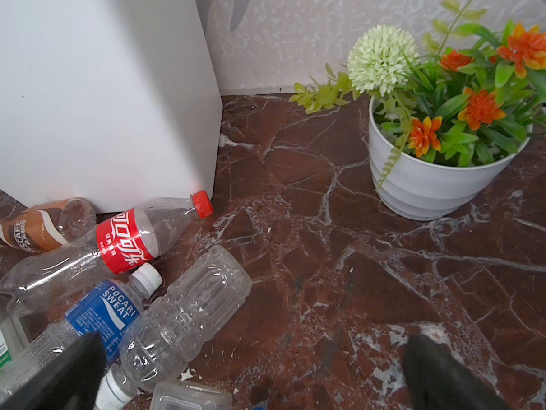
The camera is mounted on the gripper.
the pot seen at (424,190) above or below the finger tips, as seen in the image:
Above
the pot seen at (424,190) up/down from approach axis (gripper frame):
Down: 5.2 centimeters
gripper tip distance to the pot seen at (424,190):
24.9 centimeters
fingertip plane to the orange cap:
25.0 centimeters
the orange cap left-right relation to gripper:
Left
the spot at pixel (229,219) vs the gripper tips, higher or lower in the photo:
Higher
